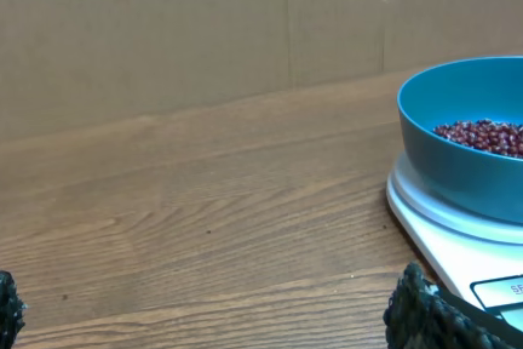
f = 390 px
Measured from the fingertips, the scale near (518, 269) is 26 cm away.
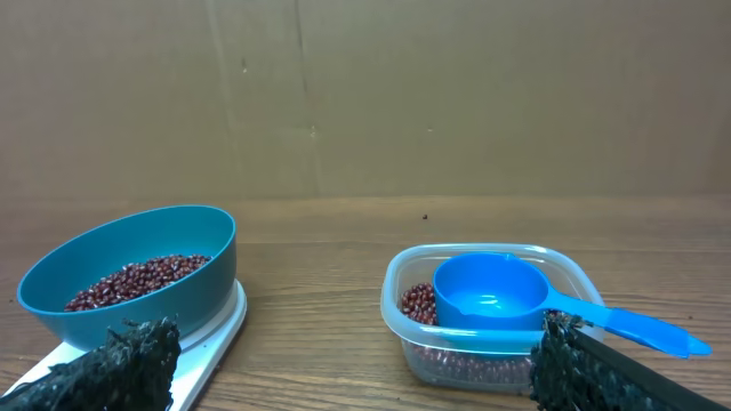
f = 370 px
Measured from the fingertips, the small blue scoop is 25 cm away.
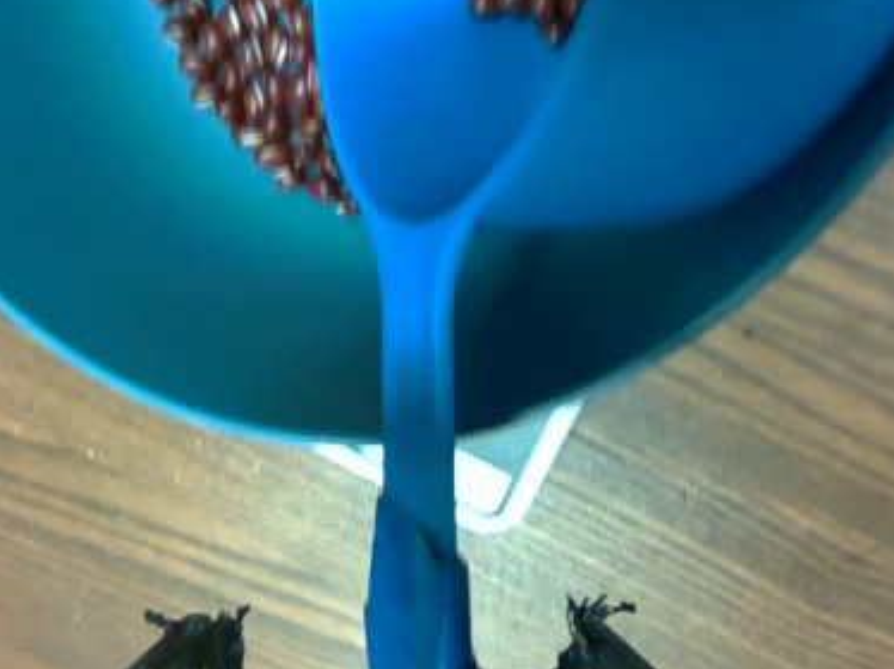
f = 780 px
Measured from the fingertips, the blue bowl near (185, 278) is 9 cm away.
